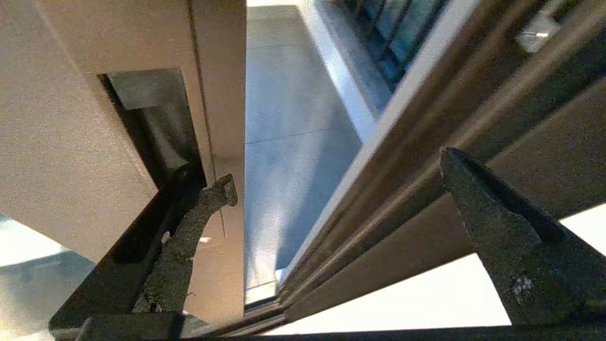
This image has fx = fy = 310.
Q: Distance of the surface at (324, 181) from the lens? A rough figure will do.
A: Looks like 1.4m.
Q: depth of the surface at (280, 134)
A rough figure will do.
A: I'd estimate 1.4m.
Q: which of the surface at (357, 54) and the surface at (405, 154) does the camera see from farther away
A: The surface at (357, 54), it's more distant.
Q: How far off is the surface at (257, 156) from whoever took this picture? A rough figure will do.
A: 1.4m, roughly.
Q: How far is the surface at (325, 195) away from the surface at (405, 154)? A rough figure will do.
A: The distance is about 1.1m.
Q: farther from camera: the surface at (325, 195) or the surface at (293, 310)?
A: The surface at (325, 195) lies farther out.
